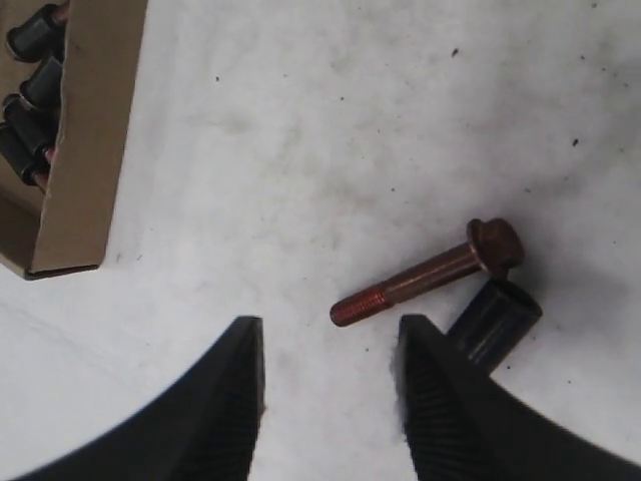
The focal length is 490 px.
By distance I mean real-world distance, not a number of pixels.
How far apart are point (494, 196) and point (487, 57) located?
4.5 cm

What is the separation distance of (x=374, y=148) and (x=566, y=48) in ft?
0.222

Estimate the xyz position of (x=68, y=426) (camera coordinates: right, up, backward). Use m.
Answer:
(-0.150, -0.123, -0.297)

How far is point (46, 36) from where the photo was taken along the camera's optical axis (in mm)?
261

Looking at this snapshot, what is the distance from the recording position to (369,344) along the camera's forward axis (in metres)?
0.188

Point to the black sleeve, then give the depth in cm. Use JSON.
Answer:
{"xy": [496, 323], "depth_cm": 14.8}

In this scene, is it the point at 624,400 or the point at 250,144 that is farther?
the point at 250,144

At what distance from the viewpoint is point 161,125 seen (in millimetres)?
241

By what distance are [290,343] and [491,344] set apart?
0.286ft

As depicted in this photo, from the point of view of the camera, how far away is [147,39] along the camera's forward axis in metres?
0.243

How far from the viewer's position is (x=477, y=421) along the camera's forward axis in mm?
74

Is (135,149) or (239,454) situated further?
(135,149)

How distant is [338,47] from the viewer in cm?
18.8

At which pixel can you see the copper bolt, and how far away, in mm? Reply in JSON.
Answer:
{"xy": [421, 276], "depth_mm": 165}

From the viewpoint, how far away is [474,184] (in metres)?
0.164

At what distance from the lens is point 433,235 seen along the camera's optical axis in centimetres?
17.2

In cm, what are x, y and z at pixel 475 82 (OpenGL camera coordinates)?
(5.0, 4.4, -16.2)

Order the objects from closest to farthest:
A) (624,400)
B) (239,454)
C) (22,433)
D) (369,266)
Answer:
1. (239,454)
2. (624,400)
3. (369,266)
4. (22,433)

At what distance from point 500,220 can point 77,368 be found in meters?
0.254
